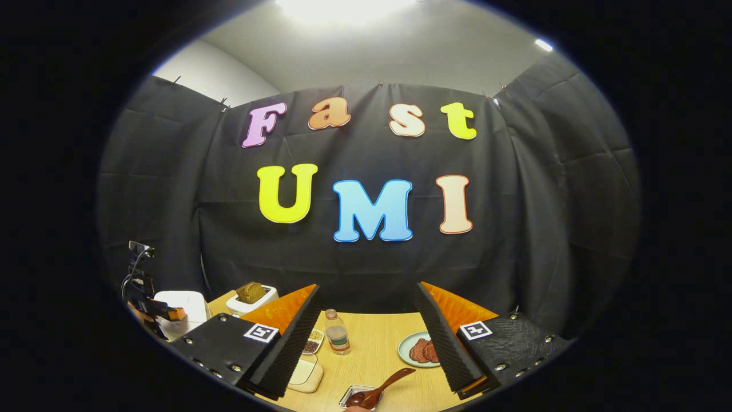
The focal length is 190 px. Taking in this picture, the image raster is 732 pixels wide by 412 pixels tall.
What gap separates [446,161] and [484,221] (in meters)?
0.383

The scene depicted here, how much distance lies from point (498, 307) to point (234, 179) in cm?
162.8

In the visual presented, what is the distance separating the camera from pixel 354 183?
0.823 metres

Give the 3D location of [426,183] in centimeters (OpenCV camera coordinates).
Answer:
(27.0, -13.8, 81.6)

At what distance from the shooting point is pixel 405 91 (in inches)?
36.26

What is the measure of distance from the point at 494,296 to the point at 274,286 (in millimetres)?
1138

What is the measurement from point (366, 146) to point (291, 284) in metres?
0.853

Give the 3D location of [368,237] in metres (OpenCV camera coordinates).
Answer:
(0.002, 0.134, 0.792)

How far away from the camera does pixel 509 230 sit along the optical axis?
0.729 m

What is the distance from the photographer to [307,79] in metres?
1.522

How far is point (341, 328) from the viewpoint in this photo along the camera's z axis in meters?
0.390

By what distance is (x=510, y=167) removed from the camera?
2.518ft

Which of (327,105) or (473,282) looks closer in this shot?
(473,282)

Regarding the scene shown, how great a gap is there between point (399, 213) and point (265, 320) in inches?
29.53

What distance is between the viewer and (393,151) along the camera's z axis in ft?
2.776

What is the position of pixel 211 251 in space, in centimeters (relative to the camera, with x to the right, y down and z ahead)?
(-85.4, 25.9, 71.7)

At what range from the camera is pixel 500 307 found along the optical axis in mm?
661

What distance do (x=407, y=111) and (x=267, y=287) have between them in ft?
3.846

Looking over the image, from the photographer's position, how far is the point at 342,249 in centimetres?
79.7
